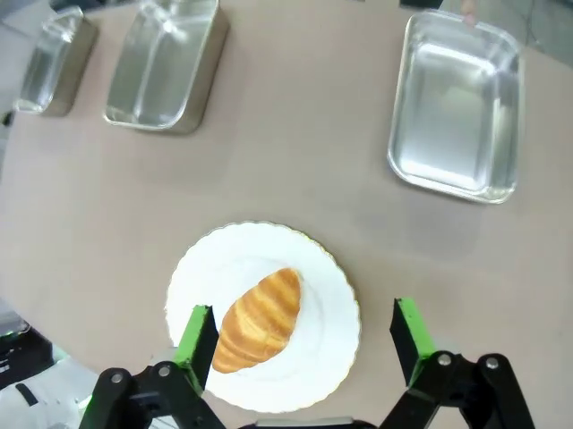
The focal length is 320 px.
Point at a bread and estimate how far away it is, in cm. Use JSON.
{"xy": [259, 320], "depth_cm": 30.3}
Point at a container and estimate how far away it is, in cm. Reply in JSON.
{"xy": [457, 108], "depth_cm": 30.1}
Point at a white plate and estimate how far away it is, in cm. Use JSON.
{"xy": [332, 345], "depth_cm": 31.8}
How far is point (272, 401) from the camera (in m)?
0.33
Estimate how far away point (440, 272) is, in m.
0.31
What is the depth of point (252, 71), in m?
0.35
